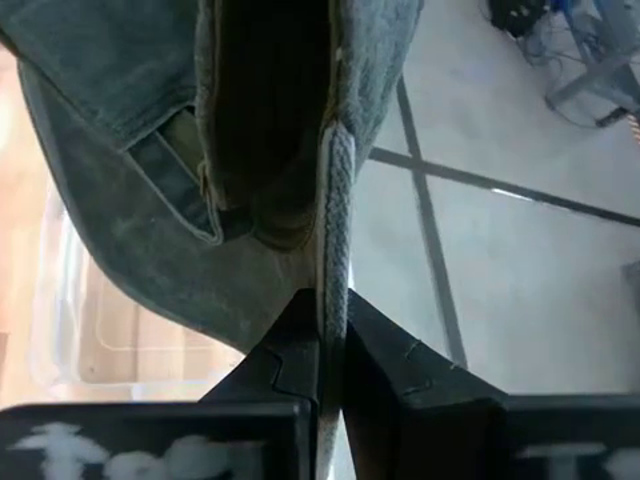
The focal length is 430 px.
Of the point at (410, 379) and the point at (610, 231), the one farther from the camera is the point at (610, 231).
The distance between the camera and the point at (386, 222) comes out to 1.79 m.
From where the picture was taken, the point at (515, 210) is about 2.28 m away.
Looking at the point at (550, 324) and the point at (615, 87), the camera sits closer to the point at (550, 324).
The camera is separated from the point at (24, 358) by 0.31 m.
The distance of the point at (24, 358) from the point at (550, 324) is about 2.16 m.
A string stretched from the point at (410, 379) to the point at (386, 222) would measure 1.75 m.
